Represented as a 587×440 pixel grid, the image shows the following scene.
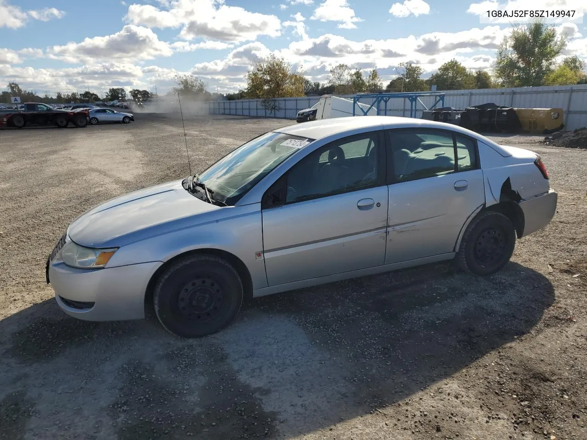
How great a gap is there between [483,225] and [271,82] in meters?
63.1

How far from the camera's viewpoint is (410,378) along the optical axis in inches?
114

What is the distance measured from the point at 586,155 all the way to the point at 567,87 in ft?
40.7

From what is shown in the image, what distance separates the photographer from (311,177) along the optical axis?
141 inches

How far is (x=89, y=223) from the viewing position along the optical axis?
362 centimetres

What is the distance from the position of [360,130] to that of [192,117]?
49042 mm

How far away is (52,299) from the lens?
4109 millimetres

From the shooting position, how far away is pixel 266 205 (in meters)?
3.40

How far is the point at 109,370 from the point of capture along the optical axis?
3051mm

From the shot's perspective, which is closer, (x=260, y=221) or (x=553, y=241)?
(x=260, y=221)

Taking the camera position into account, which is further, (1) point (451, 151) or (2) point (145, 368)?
(1) point (451, 151)

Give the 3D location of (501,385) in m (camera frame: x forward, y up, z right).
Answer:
(2.81, -1.12, 1.40)

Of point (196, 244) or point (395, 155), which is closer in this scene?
point (196, 244)

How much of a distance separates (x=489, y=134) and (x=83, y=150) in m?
18.8

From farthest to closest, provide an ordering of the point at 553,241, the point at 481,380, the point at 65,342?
1. the point at 553,241
2. the point at 65,342
3. the point at 481,380

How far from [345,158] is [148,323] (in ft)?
7.51

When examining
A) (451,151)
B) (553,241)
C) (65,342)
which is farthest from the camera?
(553,241)

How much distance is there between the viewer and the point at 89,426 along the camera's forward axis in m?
2.52

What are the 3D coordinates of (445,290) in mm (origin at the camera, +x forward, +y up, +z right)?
(4137, -704, 1516)

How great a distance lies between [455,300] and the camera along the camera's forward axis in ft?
13.0

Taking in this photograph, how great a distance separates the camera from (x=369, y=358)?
3.12 m

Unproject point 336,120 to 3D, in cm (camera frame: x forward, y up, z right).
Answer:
(438, 105, 45)

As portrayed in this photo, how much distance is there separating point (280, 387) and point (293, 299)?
1.26 m
